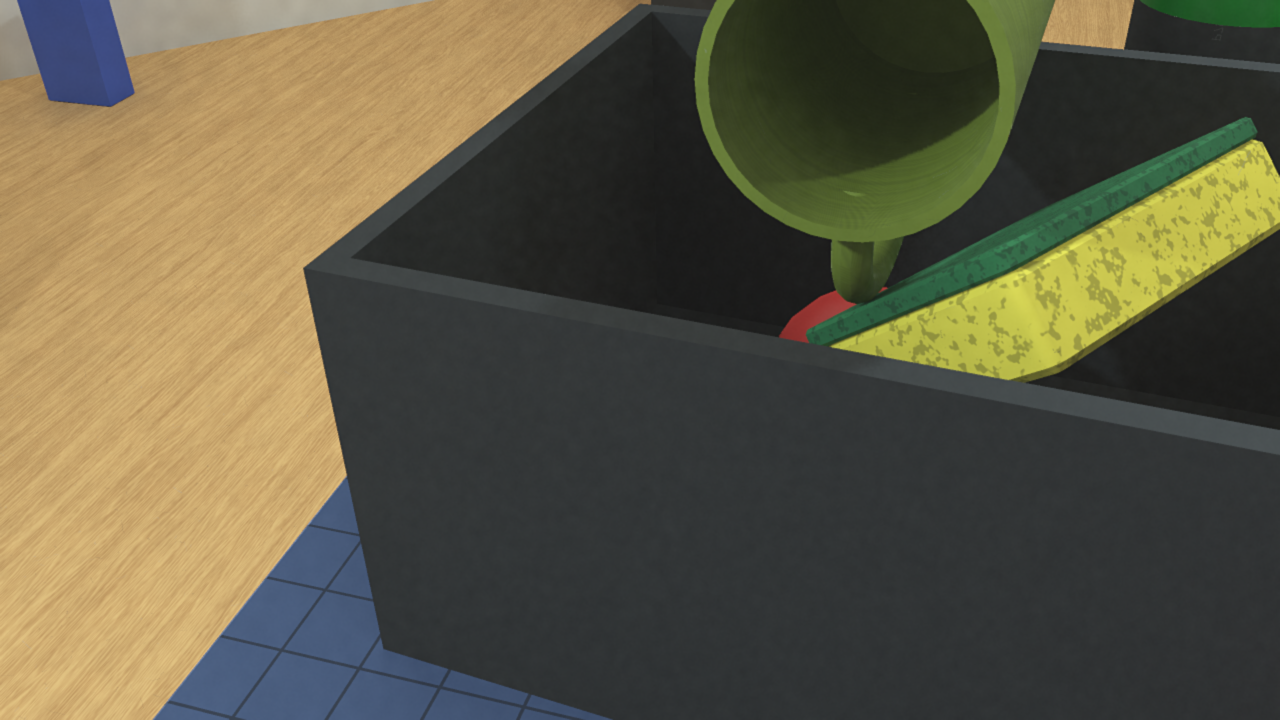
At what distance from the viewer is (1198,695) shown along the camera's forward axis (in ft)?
0.741

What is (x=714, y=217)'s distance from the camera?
43.5 centimetres

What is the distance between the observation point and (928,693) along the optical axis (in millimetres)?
253

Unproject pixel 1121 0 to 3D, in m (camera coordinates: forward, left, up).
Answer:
(3.535, -1.459, 1.089)

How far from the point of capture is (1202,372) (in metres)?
0.396

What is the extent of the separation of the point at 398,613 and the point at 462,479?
0.194ft

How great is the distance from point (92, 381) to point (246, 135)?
104.5 centimetres

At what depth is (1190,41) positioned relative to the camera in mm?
419

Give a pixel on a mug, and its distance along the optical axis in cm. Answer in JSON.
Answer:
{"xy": [863, 113], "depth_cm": 31.0}

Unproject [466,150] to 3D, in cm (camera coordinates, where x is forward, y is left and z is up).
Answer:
(30.6, 4.5, 5.5)

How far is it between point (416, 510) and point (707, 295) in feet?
0.650

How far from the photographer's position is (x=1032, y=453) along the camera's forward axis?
21.1cm

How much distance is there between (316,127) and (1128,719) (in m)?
2.838

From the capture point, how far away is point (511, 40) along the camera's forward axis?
3362 mm

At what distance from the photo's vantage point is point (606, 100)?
1.240ft

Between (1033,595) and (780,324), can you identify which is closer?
(1033,595)

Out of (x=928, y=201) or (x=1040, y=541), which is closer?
(x=1040, y=541)

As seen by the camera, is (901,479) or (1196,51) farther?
(1196,51)
